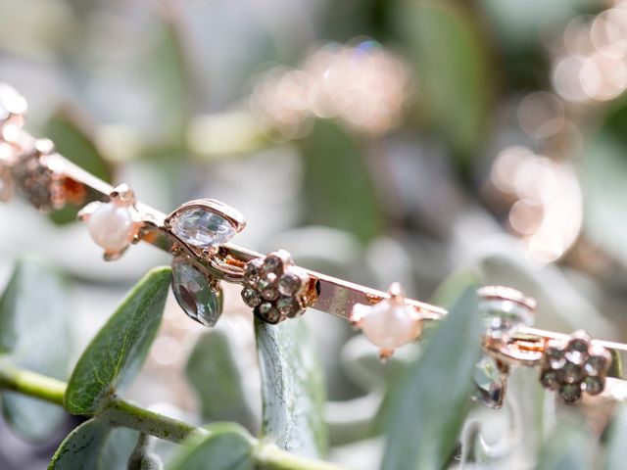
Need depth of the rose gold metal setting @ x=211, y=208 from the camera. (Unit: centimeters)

12.5 cm

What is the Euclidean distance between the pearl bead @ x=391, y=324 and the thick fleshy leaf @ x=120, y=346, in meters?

0.027 m

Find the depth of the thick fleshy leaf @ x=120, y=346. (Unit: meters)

0.118 m

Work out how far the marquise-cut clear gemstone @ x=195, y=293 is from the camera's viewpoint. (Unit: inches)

4.8 in

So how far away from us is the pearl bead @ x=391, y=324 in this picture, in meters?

0.126 m

